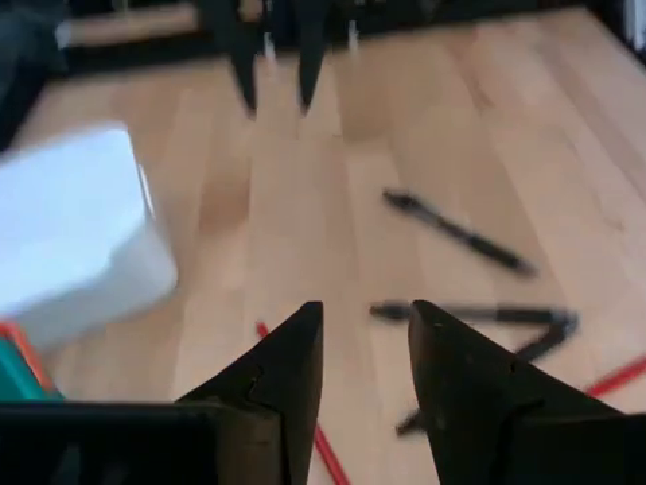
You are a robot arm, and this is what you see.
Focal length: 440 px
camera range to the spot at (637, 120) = 416 mm
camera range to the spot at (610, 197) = 362 mm
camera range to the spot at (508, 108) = 449 mm
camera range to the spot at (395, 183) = 399 mm
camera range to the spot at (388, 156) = 422 mm
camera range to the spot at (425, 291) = 325 mm
